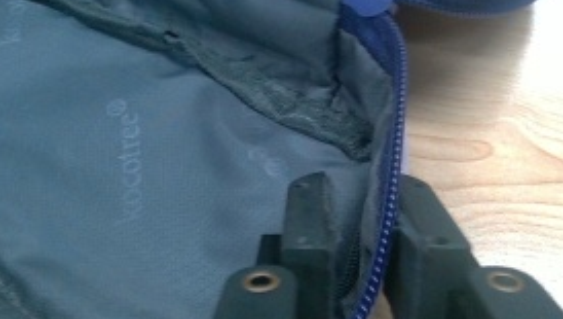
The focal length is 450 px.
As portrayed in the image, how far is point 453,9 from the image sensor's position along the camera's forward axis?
0.437 ft

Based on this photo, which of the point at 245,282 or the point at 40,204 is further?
the point at 40,204

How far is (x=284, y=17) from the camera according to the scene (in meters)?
0.124

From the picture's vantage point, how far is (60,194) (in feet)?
0.411

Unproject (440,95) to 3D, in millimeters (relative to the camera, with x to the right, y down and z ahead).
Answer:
(53, -21, 145)

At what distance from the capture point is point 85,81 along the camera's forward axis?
0.158 meters

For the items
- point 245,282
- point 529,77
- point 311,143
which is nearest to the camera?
point 245,282

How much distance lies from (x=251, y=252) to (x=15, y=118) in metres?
0.100

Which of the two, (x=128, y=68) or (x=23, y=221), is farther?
(x=128, y=68)

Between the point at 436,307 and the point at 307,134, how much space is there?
0.062m

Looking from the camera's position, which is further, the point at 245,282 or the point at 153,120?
the point at 153,120

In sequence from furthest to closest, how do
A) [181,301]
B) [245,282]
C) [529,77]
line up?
[529,77] → [181,301] → [245,282]

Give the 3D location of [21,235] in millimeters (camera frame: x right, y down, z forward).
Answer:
(-65, 19, 117)

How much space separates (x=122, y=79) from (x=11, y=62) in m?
0.048

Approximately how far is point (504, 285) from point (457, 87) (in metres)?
0.095

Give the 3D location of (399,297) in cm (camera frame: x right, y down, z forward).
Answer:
(2.2, 2.5, 7.8)

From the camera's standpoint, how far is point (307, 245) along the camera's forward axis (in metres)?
0.073

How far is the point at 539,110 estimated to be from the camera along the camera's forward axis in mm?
136

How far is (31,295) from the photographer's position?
0.103 metres

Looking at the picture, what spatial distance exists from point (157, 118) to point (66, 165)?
29mm

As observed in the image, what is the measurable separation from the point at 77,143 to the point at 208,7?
0.190 ft

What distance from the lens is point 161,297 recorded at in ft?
0.321

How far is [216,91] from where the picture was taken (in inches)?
5.59
